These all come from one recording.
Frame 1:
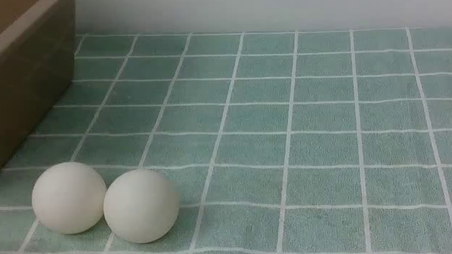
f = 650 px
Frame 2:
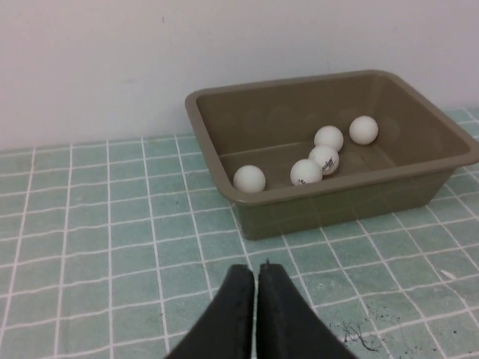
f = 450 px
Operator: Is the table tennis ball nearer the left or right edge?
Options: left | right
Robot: right
